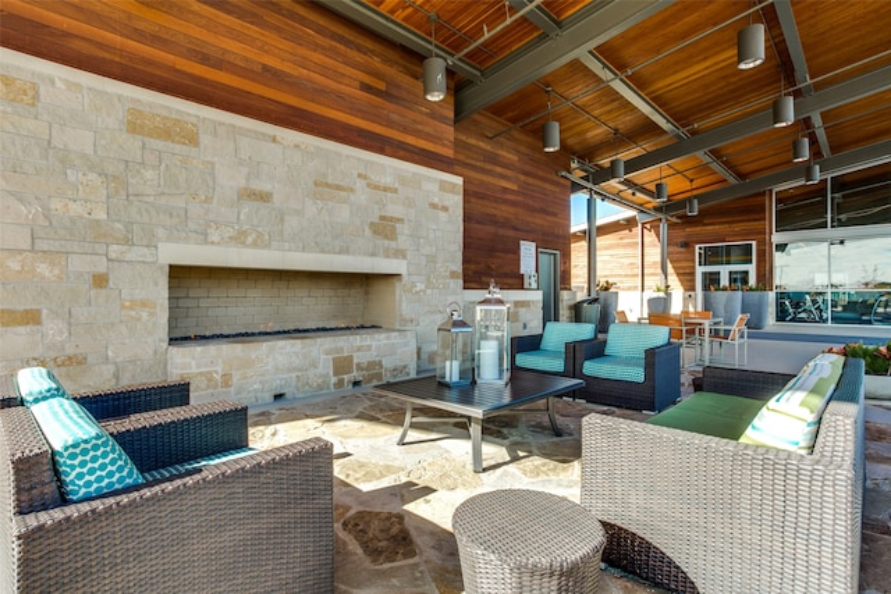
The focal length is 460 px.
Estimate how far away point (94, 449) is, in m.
1.212
